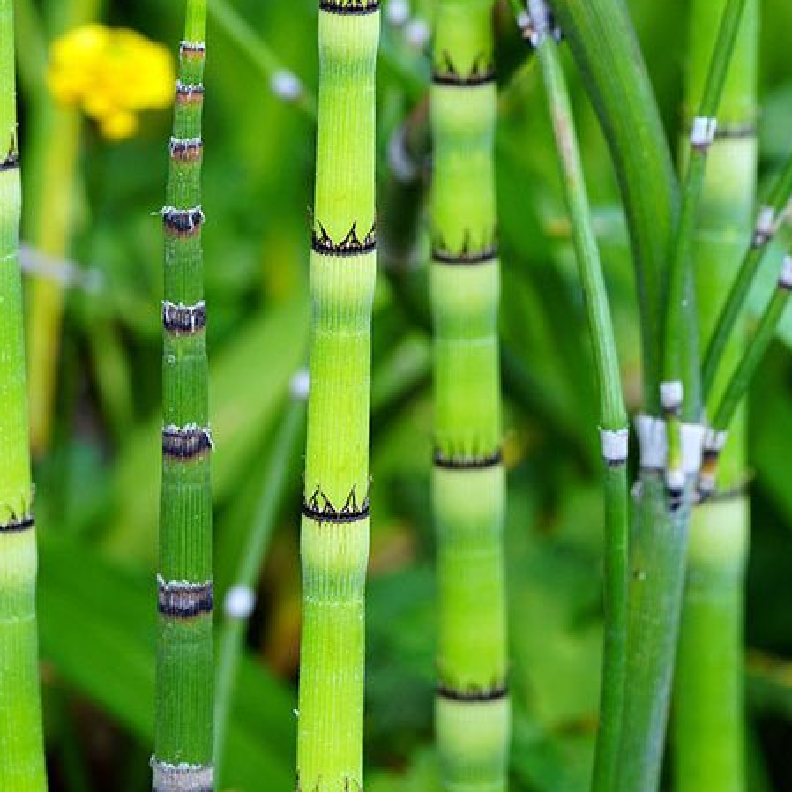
width of the yellow flower at (110, 76): 2.8 centimeters
the thin stalk at (253, 561) grip opening: 0.4 centimeters
3D distance between the pale green stem segment at (473, 344) and the yellow flower at (110, 76): 15.4 centimeters
the yellow flower at (110, 76)/the pale green stem segment at (473, 344) closer to camera: the pale green stem segment
